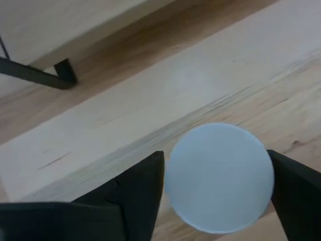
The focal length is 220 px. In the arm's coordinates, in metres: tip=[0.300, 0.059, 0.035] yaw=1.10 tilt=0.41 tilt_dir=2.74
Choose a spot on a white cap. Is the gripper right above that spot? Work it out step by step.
White cap: pixel (218, 176)
Going straight down, the gripper lands at: (213, 160)
Offset right in the picture ~ 0.001 m
Offset up in the picture ~ -0.005 m
Picture right, in the arm's axes = (cos(yaw), sin(yaw)) = (cos(1.10), sin(1.10)) = (0.454, 0.891)
Picture up, in the arm's axes = (-sin(yaw), cos(yaw)) = (-0.891, 0.454)
Move = offset right * picture right + offset up * picture up = 0.001 * (0.454, 0.891) + (-0.005) * (-0.891, 0.454) = (0.005, -0.001) m
Goal = tip + move = (0.300, 0.059) + (0.005, -0.001) = (0.305, 0.058) m
Length of the move = sqrt(0.005**2 + (-0.001)**2) = 0.005 m
Lined up (within 0.02 m)? 0.005 < 0.02, so yes
